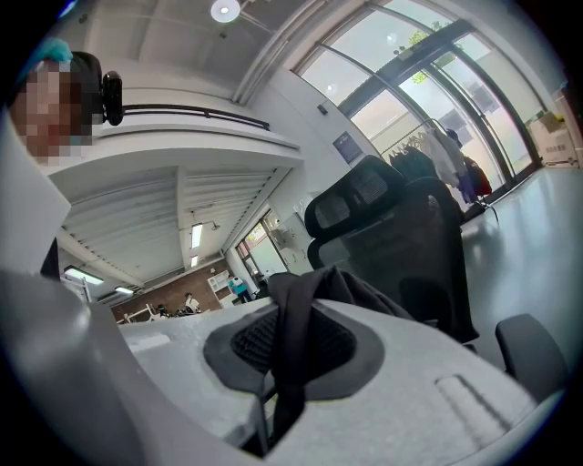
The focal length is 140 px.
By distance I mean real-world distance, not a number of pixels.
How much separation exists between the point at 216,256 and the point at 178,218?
3.574 m

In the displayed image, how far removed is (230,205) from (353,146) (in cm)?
281.6

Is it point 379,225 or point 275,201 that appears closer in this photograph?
point 379,225

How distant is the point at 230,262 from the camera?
15.844 ft

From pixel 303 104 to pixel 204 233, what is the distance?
153.56 inches

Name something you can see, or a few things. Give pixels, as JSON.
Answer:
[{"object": "black strap", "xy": [296, 296]}]

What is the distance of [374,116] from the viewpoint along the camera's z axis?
1.715 metres

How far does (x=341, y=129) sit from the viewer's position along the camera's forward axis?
185.9 cm

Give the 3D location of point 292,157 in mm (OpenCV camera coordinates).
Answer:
(-34, -1221, 2240)

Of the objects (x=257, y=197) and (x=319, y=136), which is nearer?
(x=319, y=136)

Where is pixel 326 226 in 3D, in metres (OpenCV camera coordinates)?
(0.117, -0.008, 0.500)

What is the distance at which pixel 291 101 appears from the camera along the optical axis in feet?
7.157

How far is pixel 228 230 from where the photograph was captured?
174.78 inches

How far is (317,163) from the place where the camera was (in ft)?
7.469

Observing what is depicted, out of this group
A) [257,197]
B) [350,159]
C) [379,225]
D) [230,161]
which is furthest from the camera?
[257,197]

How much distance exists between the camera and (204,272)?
458.1 cm

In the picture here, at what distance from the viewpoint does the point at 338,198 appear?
18.82 inches

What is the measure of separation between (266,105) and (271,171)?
1.681 metres
